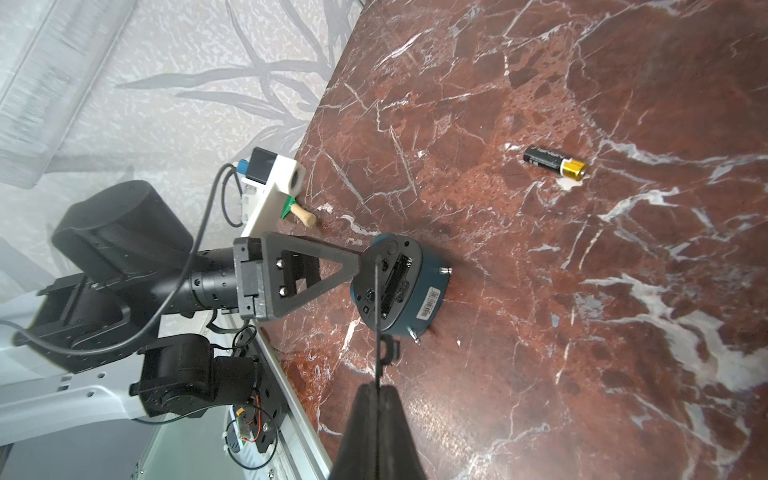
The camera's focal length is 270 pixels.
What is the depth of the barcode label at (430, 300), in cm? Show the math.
True span ~ 3.0 cm
Edges: (421, 319), (436, 288)
Span in pixels = sqrt((436 - 421)**2 + (319 - 288)**2) = 34 px
Distance from the camera = focal length * true span / span in pixels = 270 * 3.0 / 34 = 23.8 cm
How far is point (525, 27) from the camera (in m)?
0.30
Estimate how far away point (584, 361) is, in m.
0.18
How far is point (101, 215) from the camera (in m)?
0.20
